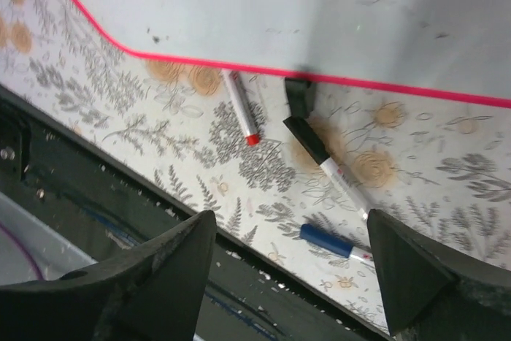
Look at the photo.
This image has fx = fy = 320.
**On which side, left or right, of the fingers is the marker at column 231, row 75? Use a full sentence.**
From the hand's current position, the marker at column 231, row 75 is to the left.

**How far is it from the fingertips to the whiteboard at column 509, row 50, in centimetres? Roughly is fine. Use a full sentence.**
Distance from the claw tips to the whiteboard at column 509, row 50 is estimated at 12 centimetres.

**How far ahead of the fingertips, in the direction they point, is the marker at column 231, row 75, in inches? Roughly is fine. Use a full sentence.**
Along the tool axis, the marker at column 231, row 75 sits beyond the tool tip by 5 inches.

